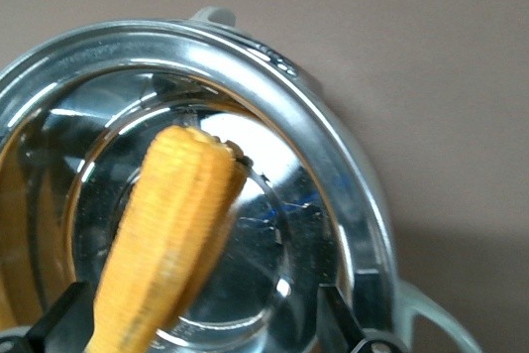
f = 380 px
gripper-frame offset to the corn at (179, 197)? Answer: left by 0.6 inches, up by 1.4 inches and forward by 1.0 inches
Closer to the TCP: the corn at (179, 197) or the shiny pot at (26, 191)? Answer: corn
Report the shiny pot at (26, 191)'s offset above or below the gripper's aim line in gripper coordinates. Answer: up by 1.2 inches
